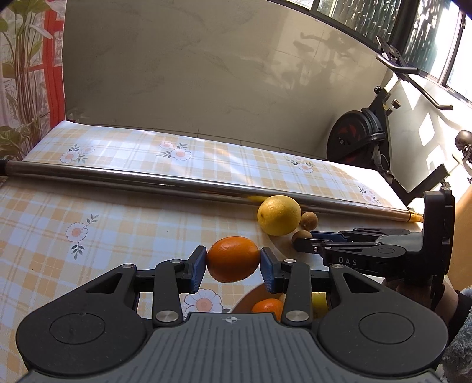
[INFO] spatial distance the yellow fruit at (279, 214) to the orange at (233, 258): 15 cm
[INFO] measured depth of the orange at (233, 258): 13 cm
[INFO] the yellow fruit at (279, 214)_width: 6 cm
